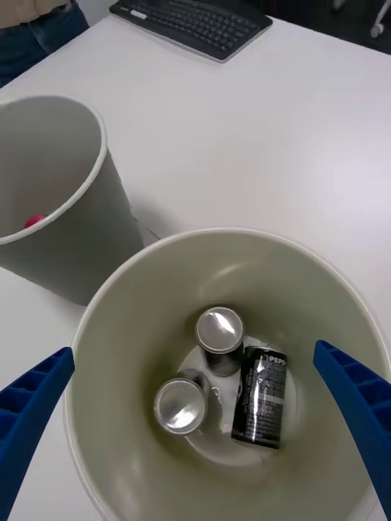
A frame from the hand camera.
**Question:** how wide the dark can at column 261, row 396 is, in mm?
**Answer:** Close to 50 millimeters.

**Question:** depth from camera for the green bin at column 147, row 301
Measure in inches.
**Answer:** I'd estimate 11 inches.

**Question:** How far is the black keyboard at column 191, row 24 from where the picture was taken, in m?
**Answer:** Looks like 0.75 meters.

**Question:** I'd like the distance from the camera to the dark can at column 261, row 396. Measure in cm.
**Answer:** About 35 centimeters.

